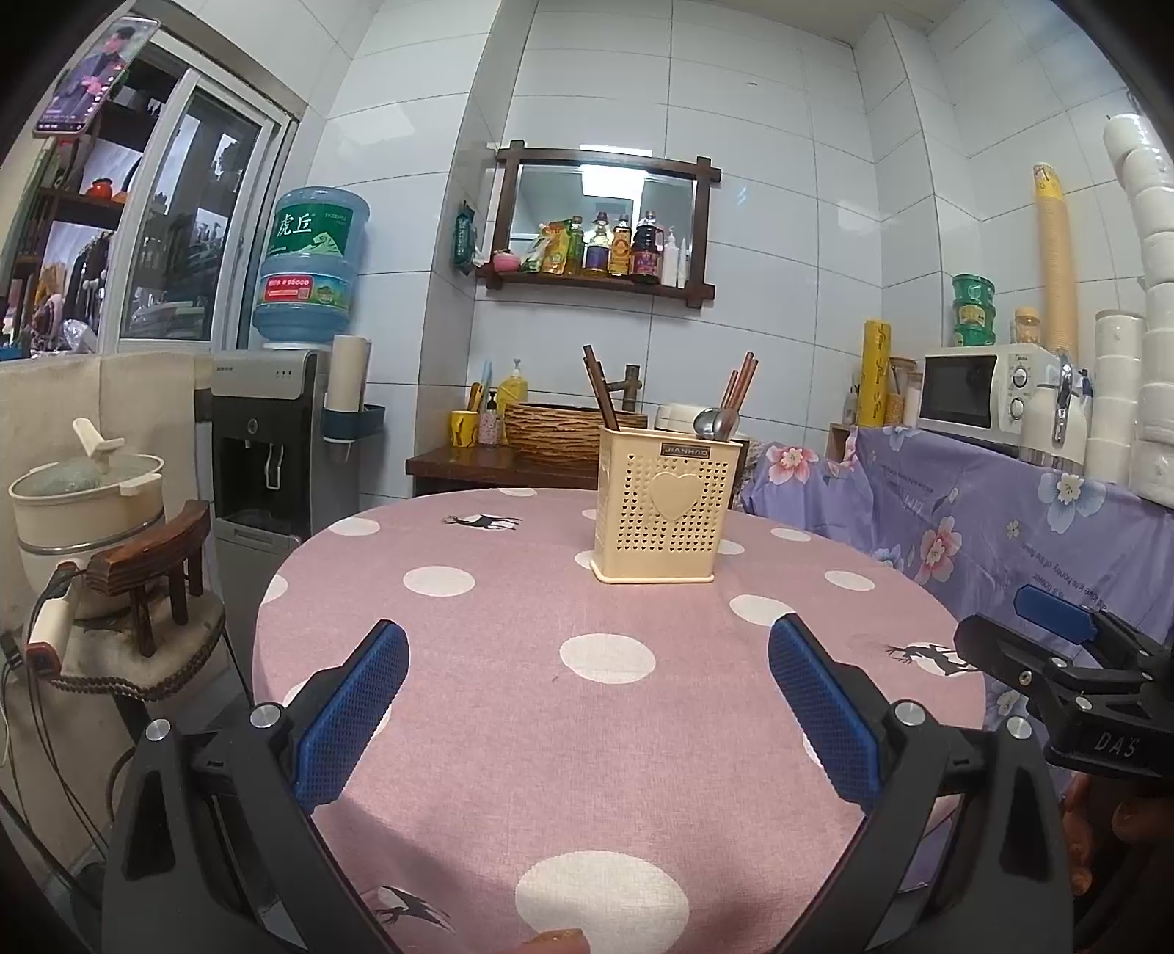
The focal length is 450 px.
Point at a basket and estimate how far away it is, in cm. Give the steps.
Pixel: (662, 492)
Endpoints: (660, 582), (670, 433)
Apparent size = √((670 − 660)² + (582 − 433)²) = 149 px
Real size ≈ 15.7 cm
Depth = focal length × real size ÷ apparent size = 450 × 15.7 ÷ 149 = 47.4 cm
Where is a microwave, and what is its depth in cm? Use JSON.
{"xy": [963, 398], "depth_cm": 85.0}
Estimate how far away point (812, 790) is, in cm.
18.3
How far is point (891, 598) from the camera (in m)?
0.450
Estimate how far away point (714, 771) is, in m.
0.206
